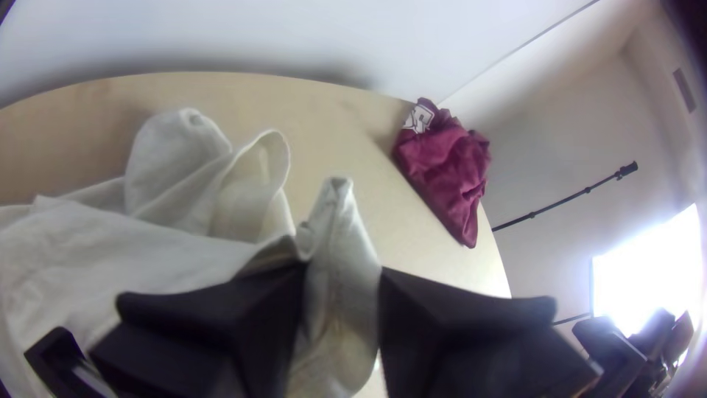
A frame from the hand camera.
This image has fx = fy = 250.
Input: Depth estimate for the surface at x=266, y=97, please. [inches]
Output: Somewhere near 9.8 in.
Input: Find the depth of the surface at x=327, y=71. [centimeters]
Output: Close to 46.3 cm.
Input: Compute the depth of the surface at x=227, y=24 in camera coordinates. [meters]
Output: About 0.263 m.
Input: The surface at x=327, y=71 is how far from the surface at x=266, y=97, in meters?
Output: I get 0.269 m.
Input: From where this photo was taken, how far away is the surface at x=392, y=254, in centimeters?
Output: Roughly 27.3 cm from the viewpoint.
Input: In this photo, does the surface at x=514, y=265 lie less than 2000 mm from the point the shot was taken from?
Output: yes
